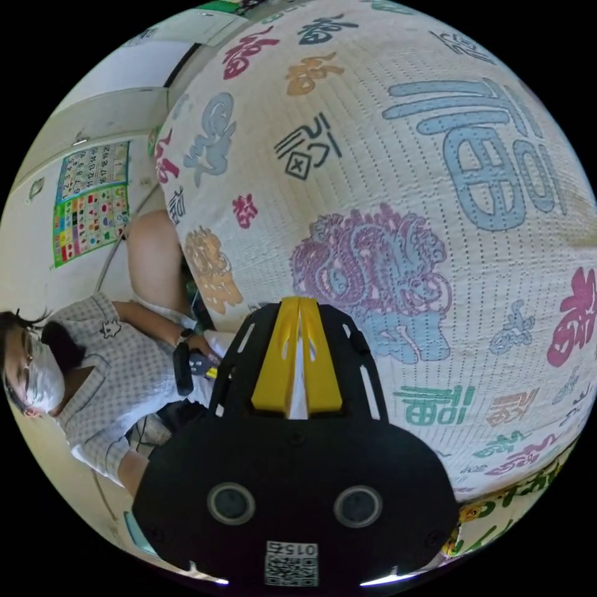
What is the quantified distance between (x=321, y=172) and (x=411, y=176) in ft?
0.275

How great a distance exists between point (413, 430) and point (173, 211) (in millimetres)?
675

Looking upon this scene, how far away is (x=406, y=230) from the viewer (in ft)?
0.406

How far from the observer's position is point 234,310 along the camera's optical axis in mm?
349

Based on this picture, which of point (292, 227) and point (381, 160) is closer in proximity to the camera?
point (381, 160)

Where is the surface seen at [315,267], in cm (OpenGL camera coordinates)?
(1.7, 4.3, -19.4)

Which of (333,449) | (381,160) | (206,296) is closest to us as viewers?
(333,449)

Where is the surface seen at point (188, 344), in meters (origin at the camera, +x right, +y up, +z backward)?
(-0.307, -0.109, -0.411)

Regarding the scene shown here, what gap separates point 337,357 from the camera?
7.6cm

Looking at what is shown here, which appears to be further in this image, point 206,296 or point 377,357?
point 206,296

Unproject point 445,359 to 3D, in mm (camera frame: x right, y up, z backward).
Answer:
(157, -59, -144)

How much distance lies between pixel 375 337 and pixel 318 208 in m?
0.153

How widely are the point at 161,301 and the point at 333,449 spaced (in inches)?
23.40

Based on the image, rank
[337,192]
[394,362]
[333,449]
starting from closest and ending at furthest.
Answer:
[333,449]
[337,192]
[394,362]

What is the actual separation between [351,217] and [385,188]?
0.138 ft

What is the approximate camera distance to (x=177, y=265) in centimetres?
41.3

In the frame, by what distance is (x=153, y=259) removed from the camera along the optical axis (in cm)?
35.8

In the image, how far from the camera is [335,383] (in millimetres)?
66

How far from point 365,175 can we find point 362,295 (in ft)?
0.384

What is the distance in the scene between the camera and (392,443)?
0.041 meters

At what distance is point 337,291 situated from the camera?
191 millimetres

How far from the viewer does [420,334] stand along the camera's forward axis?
0.154 meters

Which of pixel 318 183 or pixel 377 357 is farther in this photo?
pixel 377 357
